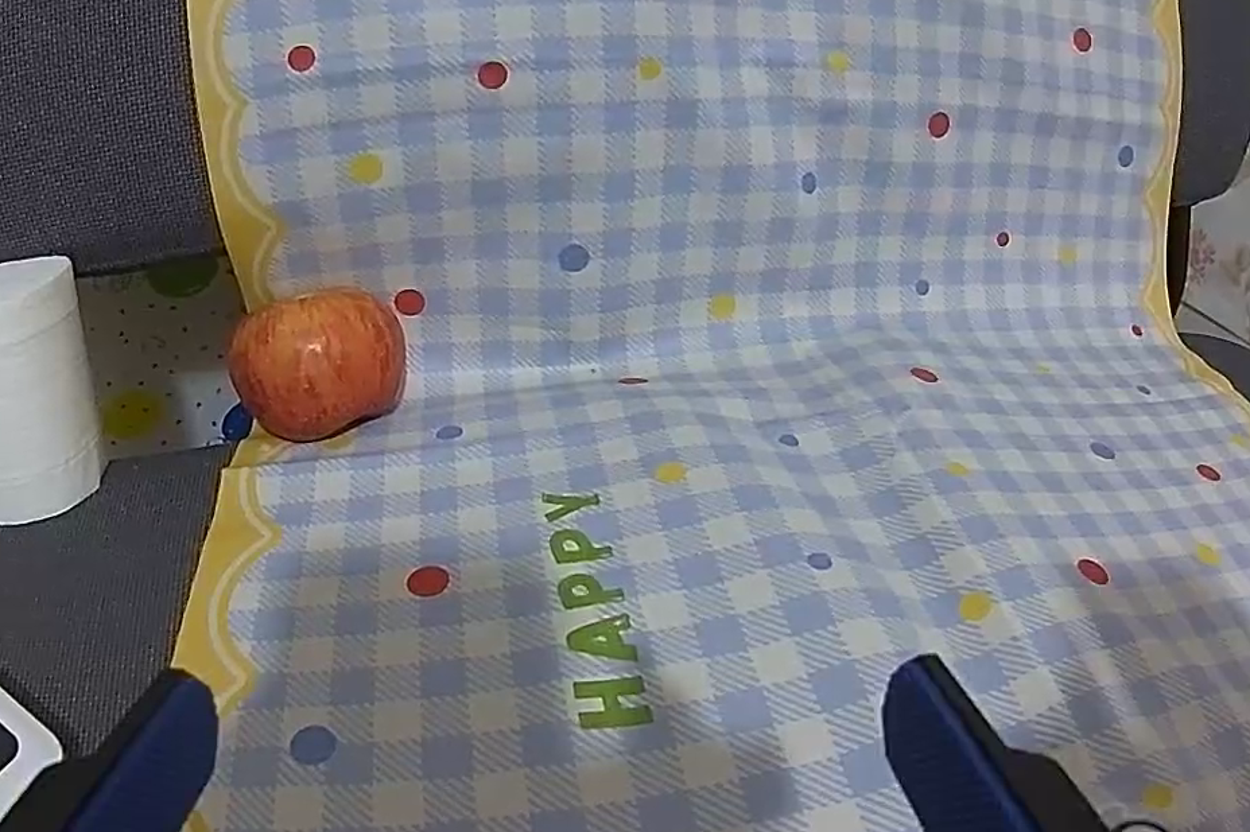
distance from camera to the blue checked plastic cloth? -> 43.7 centimetres.
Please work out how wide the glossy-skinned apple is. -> 8.0 centimetres.
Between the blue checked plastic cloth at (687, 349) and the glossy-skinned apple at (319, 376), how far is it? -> 19.6 centimetres.
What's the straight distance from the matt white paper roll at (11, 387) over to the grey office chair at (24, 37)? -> 15.8 centimetres.
